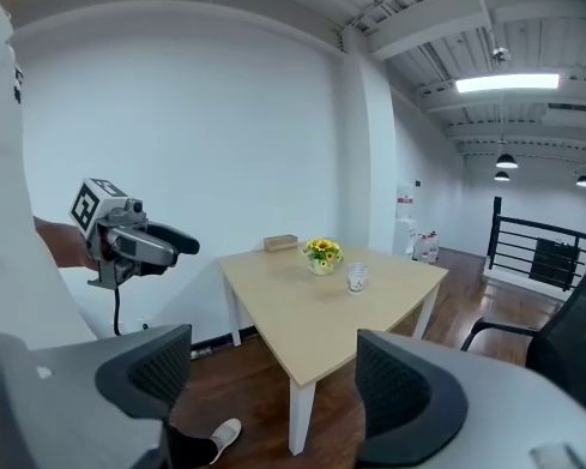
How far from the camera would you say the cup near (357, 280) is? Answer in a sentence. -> The z-distance from the camera to the cup near (357, 280) is 68.6 cm.
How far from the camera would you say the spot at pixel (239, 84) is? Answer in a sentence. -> The z-distance from the camera to the spot at pixel (239, 84) is 106.5 cm.
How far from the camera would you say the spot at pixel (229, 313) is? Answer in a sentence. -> The z-distance from the camera to the spot at pixel (229, 313) is 126.7 cm.
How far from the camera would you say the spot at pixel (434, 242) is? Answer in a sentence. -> The z-distance from the camera to the spot at pixel (434, 242) is 287.7 cm.
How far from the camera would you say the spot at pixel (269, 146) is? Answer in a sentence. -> The z-distance from the camera to the spot at pixel (269, 146) is 127.0 cm.
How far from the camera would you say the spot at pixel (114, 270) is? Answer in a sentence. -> The z-distance from the camera to the spot at pixel (114, 270) is 17.8 cm.
